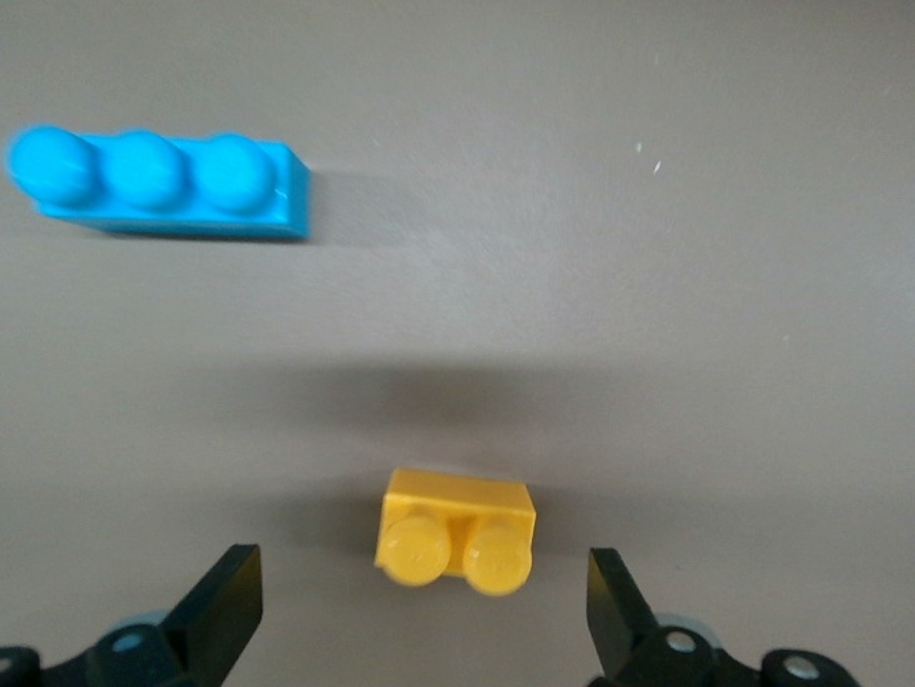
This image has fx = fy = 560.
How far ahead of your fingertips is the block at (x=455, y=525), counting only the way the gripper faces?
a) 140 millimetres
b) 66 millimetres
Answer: b
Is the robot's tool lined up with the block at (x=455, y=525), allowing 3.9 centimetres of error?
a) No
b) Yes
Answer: b
